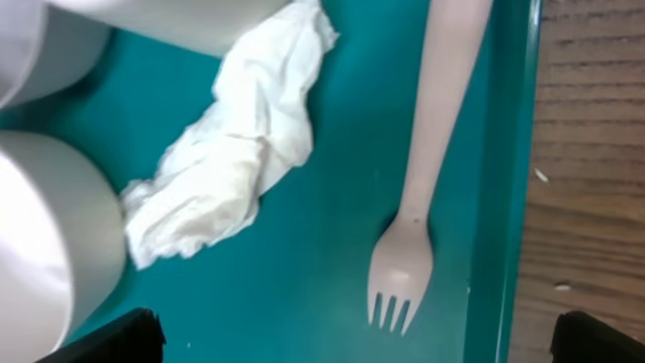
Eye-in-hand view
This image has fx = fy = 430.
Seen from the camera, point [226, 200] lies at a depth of 19 cm.
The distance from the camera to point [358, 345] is 21 cm.
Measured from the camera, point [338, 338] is 21 cm away.
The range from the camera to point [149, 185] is 21 cm.
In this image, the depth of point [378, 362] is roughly 20 cm.
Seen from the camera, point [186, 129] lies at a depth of 21 cm.
